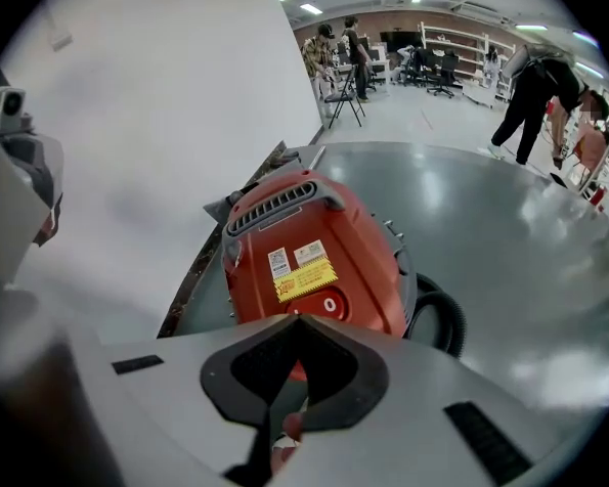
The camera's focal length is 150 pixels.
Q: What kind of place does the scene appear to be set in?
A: It is an indoor workspace with a shiny floor, shelves and ceiling lights.
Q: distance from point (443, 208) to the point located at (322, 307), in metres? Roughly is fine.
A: Roughly 0.76m.
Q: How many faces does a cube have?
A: A cube has six faces.
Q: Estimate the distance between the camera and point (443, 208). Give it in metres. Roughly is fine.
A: Roughly 0.55m.
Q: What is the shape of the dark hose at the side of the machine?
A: It is curved into a loop.
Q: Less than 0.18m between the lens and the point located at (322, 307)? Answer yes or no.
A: Yes.
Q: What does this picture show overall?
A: A wide-angle view past a dark gripper shows a red machine with a black hose beside a white wall, with people and office chairs in the background.
